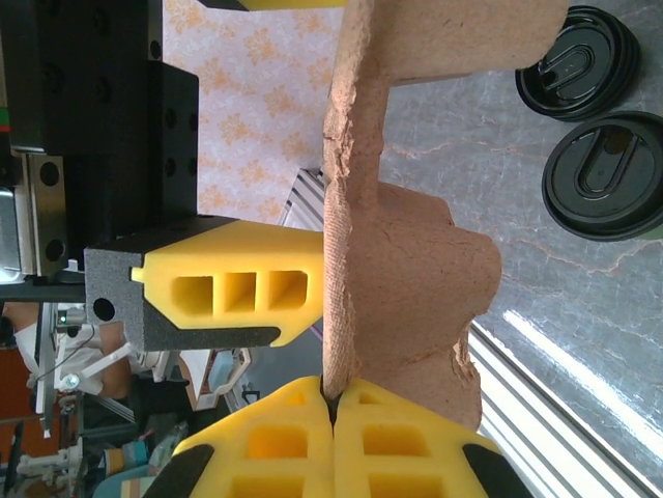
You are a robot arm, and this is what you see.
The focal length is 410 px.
What's the camera depth reading for point (170,327)? No need to be exact. Say it as you would aloud.
Answer:
Ten centimetres.
What's the camera depth reading for point (374,107)? No need to be exact. Say it as you would aloud.
Answer:
Eight centimetres.
What distance separates point (427,84) from the camera? No need to be exact. Say it as you would aloud.
Answer:
Fifty-seven centimetres.
Point (502,355) nearer to the lens than point (330,289)?
Answer:
No.
Pick the nearer of point (183,243) and point (490,380).
Answer:
Point (183,243).
What's the as-the-crow-flies distance from point (502,355) to point (374,107)? No need to be exact. Say it as you would aloud.
Answer:
Forty-two centimetres.
